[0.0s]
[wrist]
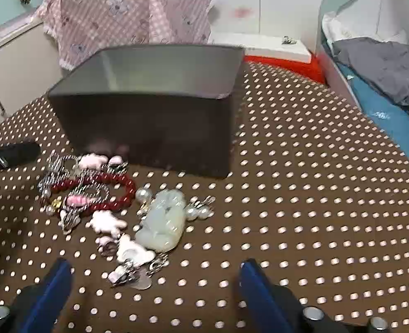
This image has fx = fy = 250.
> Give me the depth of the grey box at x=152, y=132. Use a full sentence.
The z-distance from the camera to the grey box at x=152, y=132 is 172 millimetres.
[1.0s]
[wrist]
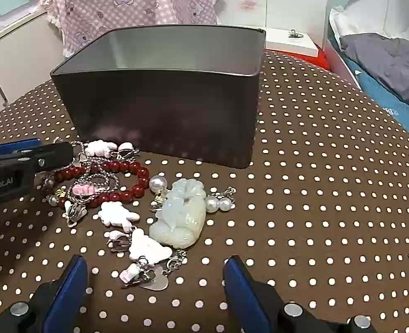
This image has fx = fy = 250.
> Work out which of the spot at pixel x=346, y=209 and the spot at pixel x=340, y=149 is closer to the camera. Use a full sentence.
In the depth comparison of the spot at pixel x=346, y=209 and the spot at pixel x=340, y=149, the closer one is the spot at pixel x=346, y=209.
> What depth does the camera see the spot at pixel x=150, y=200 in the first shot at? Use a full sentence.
The estimated depth of the spot at pixel x=150, y=200 in the first shot from the camera is 171 millimetres.
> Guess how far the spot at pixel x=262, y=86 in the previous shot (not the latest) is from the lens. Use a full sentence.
Looking through the camera, the spot at pixel x=262, y=86 in the previous shot (not the latest) is about 284 millimetres away.
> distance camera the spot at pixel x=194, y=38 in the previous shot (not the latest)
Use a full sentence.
The distance between the lens and the spot at pixel x=194, y=38 in the previous shot (not the latest) is 1158 millimetres.
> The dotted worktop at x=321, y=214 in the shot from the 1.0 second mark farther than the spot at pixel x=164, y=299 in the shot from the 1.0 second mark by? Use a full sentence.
The depth gap between the spot at pixel x=164, y=299 in the shot from the 1.0 second mark and the farther dotted worktop at x=321, y=214 in the shot from the 1.0 second mark is 33 millimetres.
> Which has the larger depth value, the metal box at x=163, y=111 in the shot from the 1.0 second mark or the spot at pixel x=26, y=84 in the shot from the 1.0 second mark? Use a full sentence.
Of the metal box at x=163, y=111 in the shot from the 1.0 second mark and the spot at pixel x=26, y=84 in the shot from the 1.0 second mark, the one with the larger depth is the spot at pixel x=26, y=84 in the shot from the 1.0 second mark.
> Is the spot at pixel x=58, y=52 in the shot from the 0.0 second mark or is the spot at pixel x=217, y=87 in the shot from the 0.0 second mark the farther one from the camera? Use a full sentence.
Ranking the spot at pixel x=58, y=52 in the shot from the 0.0 second mark and the spot at pixel x=217, y=87 in the shot from the 0.0 second mark by depth, the farther comes out as the spot at pixel x=58, y=52 in the shot from the 0.0 second mark.
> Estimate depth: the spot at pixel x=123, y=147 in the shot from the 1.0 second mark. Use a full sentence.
The distance between the camera and the spot at pixel x=123, y=147 in the shot from the 1.0 second mark comes out to 177 millimetres.
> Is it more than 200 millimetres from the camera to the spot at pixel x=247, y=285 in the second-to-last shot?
Nope.
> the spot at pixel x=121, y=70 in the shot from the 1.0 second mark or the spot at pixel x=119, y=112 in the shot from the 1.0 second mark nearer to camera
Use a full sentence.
Between the spot at pixel x=121, y=70 in the shot from the 1.0 second mark and the spot at pixel x=119, y=112 in the shot from the 1.0 second mark, the one more in the foreground is the spot at pixel x=121, y=70 in the shot from the 1.0 second mark.
